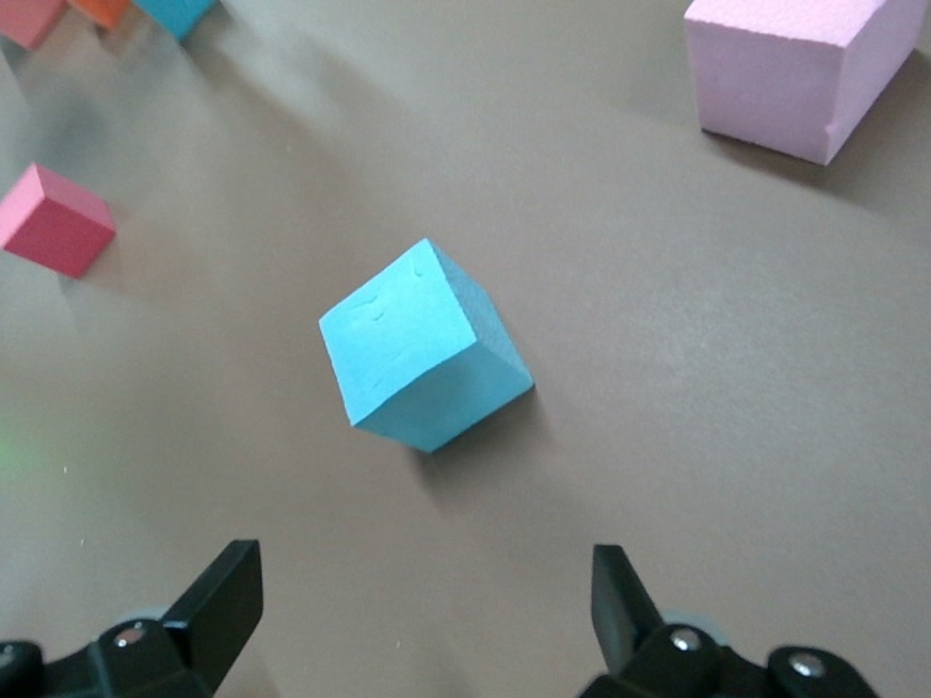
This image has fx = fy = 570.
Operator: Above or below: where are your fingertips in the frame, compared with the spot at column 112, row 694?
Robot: above
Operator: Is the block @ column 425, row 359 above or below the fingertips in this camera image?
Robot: above
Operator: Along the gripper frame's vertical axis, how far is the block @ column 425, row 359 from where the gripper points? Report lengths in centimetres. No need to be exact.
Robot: 5 centimetres up
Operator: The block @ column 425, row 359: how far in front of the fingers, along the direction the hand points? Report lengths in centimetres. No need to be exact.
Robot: roughly 6 centimetres
